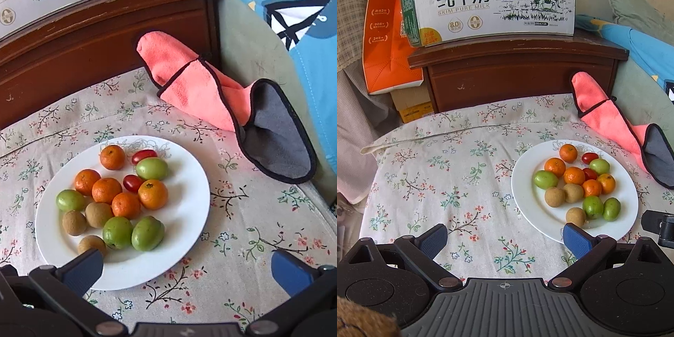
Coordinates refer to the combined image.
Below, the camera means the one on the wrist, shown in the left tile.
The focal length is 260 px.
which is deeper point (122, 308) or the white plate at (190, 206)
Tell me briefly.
Farther: the white plate at (190, 206)
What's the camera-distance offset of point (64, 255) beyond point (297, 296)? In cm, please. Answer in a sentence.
It's 19.4 cm deeper.
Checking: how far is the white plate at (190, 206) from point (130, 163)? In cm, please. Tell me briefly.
About 10.9 cm, straight-line.
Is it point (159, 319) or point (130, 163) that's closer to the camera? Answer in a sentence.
I'd say point (159, 319).
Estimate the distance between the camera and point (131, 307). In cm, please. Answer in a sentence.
It's roughly 22.0 cm from the lens.
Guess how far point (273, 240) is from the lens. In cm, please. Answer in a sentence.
It's about 23.8 cm away.
